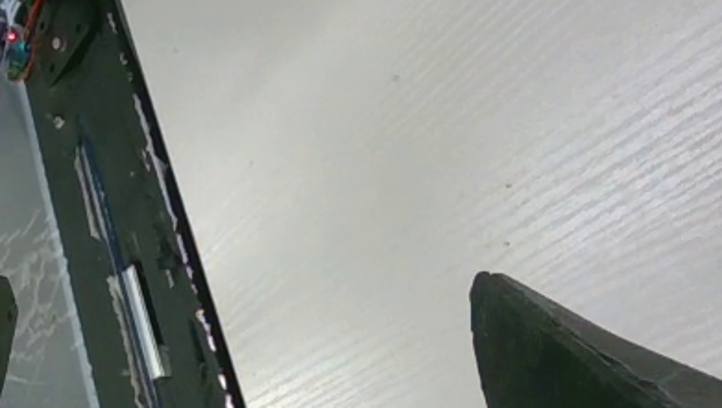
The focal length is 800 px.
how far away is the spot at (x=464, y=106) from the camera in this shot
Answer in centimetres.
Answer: 31.2 centimetres.
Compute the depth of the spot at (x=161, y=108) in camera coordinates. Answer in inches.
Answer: 17.8 inches.
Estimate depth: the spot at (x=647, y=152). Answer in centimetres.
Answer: 26.5 centimetres.
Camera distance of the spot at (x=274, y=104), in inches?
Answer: 15.1 inches.
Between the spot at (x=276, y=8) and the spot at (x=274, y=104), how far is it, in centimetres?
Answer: 4.8 centimetres.
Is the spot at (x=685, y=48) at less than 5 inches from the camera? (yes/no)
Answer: No.
